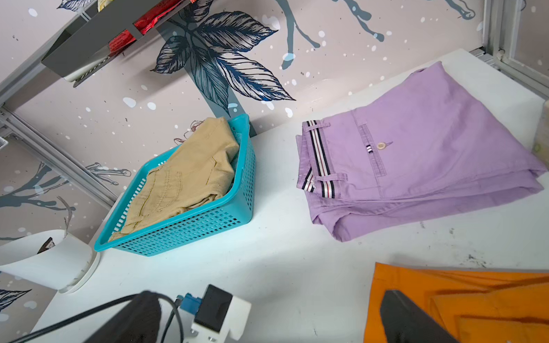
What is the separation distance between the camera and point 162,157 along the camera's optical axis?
0.627 meters

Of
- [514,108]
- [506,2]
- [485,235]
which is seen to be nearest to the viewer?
[485,235]

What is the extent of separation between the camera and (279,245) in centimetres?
39.4

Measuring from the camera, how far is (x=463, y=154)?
33.0cm

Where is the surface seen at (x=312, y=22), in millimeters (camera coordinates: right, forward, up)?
(85, 528, 315)

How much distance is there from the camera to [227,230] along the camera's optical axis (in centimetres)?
46.4

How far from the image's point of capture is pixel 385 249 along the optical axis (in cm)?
32.1

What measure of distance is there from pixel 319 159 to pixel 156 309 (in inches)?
14.85

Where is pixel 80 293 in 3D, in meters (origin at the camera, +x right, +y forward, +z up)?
(-0.461, 0.541, -0.268)

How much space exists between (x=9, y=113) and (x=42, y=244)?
37.8cm

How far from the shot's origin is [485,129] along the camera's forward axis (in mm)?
338

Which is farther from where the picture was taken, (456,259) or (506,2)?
(506,2)

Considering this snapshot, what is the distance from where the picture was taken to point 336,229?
14.29 inches

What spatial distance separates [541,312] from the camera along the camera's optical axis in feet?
0.710

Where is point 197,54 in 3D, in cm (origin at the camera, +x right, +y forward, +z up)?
(-19.7, 58.5, 27.8)

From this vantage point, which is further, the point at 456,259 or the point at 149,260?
the point at 149,260

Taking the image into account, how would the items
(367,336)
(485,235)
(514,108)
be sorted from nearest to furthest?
(367,336) < (485,235) < (514,108)

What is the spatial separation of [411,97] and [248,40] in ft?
1.244

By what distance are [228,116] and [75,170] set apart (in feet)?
1.828

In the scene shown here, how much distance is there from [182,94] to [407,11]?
0.566 m

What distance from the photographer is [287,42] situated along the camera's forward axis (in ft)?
1.835

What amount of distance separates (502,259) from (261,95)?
21.84 inches

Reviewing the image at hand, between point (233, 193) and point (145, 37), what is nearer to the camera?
point (233, 193)
